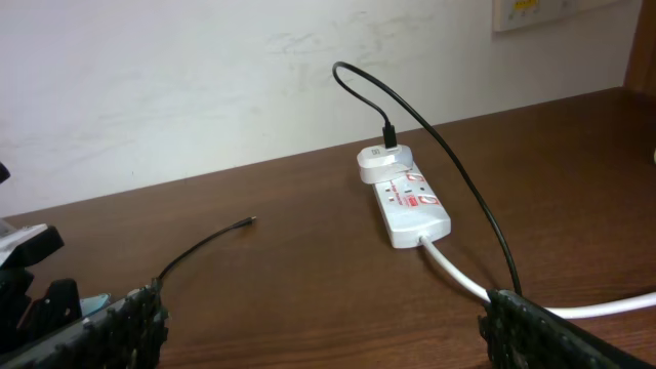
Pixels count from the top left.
The z-distance from the camera to the white adapter at pixel [385, 163] is 0.418 metres.
The physical width of the white adapter at pixel [385, 163] comes out to 0.046 metres.
Based on the photo, the length of the white adapter at pixel [385, 163] is estimated at 0.067 metres.
The segment joining the white elongated power strip at pixel [415, 215] and the white adapter at pixel [385, 163] has a length of 0.089 metres.
